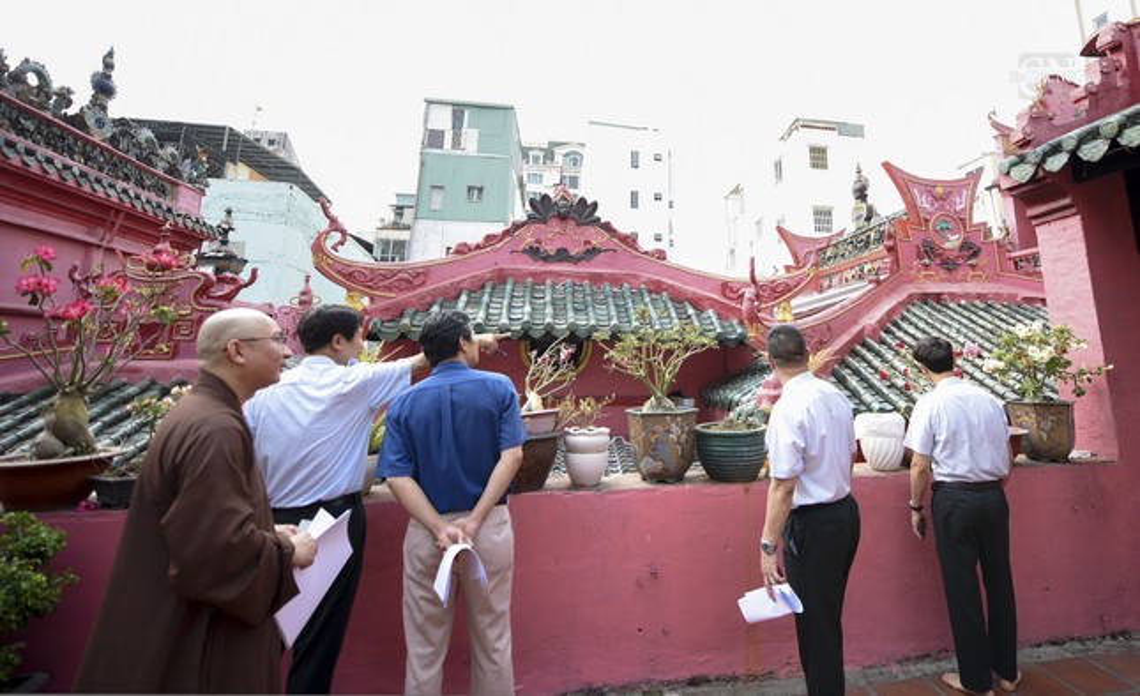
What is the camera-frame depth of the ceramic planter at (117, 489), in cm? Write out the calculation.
Edges: (92, 482), (136, 482)
True span parallel to the image plane ≈ 23.1 cm
Span in pixels = 136 - 92 = 44 px
Focal length ≈ 490 px
Distance from the camera = focal length * true span / span in pixels = 490 * 23.1 / 44 = 257.2 cm
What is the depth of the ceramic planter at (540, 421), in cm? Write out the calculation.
Edges: (522, 418), (559, 418)
True span parallel to the image plane ≈ 21.8 cm
Span in pixels = 559 - 522 = 37 px
Distance from the camera = focal length * true span / span in pixels = 490 * 21.8 / 37 = 288.7 cm
